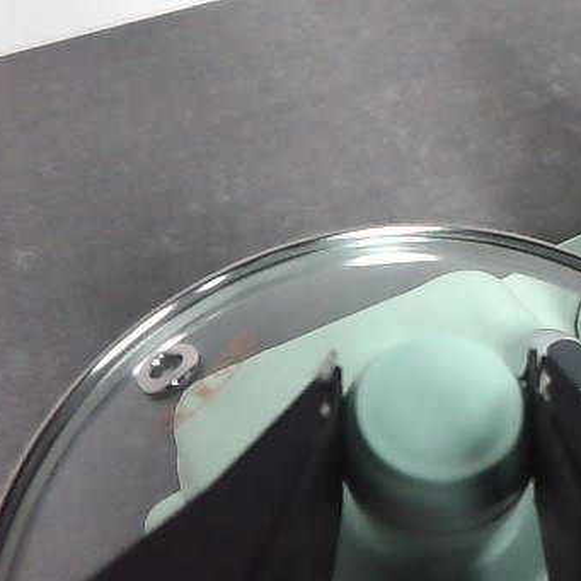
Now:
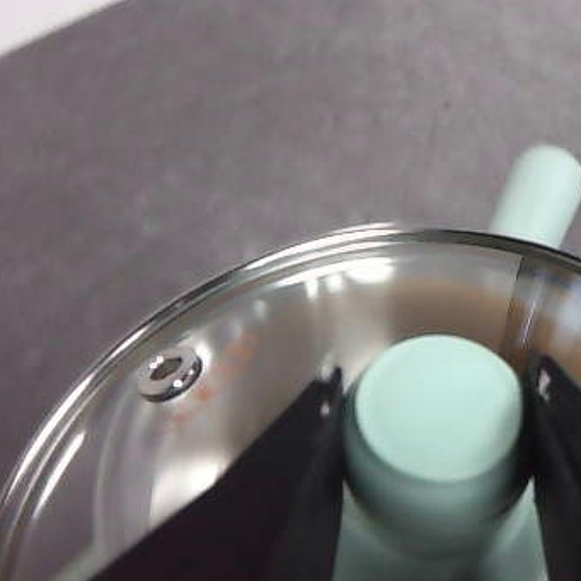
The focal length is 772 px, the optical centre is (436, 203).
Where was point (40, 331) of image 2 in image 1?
[479, 136]
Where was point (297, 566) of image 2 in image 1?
on the gripper
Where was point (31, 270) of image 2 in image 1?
[475, 94]
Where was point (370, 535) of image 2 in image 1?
moved
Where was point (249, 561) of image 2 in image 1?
on the gripper
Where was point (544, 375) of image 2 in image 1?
on the gripper
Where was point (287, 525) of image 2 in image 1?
on the gripper
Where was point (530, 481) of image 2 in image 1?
on the gripper
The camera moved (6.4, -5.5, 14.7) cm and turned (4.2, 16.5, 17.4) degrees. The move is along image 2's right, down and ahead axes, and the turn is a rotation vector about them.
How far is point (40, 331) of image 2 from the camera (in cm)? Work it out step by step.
In image 1: (479, 136)
Lens distortion: small
With the camera's turn undone = (479, 136) rotated by (-4.2, -16.5, -17.4) degrees = (243, 215)
Shift in x = 243 - 40 = 203 px
Pixels from centre = 243 - 436 = -193 px
Depth = (focal length × move right - pixels from centre × move ahead) / shift = (772 × 6.4 - (-193) × 14.7) / 203 = (4940.8 - (-2837.1)) / 203 = 7777.9 / 203 = 38.3 cm
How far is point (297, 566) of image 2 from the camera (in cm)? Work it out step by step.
In image 1: it moves with the camera, so can't triangulate
Depth by eye ≈ 8.3 cm
